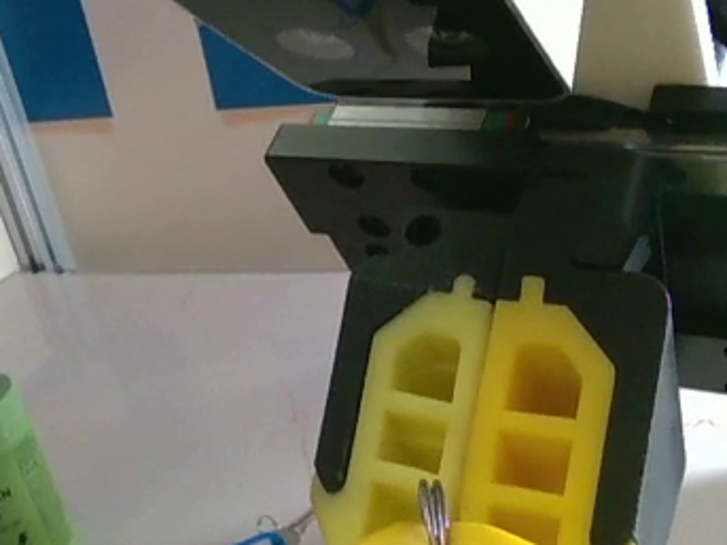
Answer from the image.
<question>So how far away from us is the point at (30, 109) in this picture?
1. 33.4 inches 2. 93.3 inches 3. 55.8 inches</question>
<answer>1</answer>
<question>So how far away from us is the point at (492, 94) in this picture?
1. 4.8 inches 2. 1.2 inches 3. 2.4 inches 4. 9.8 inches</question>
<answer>1</answer>
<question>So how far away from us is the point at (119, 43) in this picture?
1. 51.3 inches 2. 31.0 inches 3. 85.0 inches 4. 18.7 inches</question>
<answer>2</answer>
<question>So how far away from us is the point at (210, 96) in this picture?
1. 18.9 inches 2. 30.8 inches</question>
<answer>2</answer>
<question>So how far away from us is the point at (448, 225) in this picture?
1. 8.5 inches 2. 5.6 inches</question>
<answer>2</answer>
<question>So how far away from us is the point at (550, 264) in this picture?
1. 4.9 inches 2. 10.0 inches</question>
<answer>1</answer>
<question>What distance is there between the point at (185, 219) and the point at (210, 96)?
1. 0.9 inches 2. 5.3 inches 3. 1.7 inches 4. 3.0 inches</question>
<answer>2</answer>
